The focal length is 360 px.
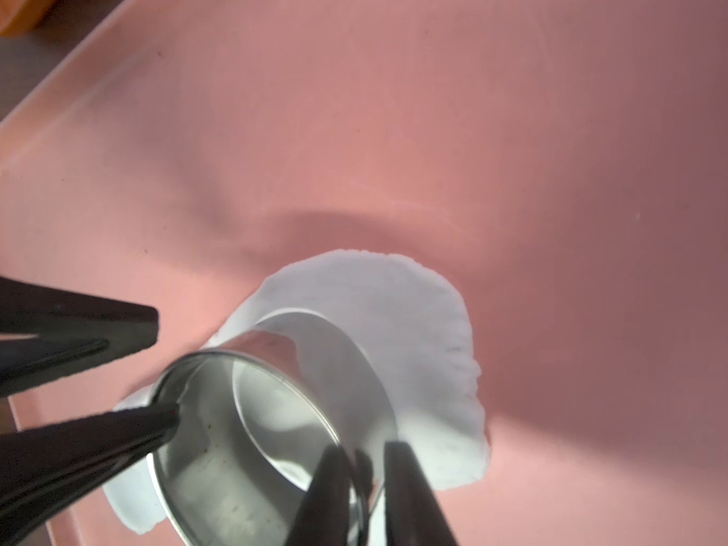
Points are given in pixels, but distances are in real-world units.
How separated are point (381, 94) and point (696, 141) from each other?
8.2 centimetres

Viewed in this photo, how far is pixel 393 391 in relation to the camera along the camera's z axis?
0.403 ft

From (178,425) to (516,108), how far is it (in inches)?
5.17

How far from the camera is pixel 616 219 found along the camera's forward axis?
100 millimetres

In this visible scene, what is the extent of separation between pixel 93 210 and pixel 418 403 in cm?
18.1

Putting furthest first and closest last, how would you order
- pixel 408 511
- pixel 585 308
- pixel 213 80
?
pixel 213 80 → pixel 585 308 → pixel 408 511

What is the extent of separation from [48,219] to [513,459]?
0.253 meters

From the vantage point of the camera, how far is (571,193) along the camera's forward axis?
4.03 inches

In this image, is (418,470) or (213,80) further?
(213,80)

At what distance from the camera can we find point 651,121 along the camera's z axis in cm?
9.4

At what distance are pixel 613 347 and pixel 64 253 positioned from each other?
254 mm

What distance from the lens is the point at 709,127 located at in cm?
9.0

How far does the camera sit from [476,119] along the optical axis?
10.6 cm

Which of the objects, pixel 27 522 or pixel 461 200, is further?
pixel 461 200

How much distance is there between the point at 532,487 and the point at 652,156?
0.097 metres

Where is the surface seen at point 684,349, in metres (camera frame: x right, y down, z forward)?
(0.083, 0.018, 0.100)

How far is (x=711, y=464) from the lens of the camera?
0.103 metres

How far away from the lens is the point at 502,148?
0.105 metres

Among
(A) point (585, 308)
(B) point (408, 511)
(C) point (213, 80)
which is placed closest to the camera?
(B) point (408, 511)

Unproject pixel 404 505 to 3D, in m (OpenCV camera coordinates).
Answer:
(0.008, 0.043, 0.074)

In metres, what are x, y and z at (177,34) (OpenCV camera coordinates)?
(-0.077, -0.092, 0.139)

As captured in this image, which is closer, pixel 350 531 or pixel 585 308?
pixel 350 531

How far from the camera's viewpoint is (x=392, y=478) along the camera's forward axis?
0.267 ft
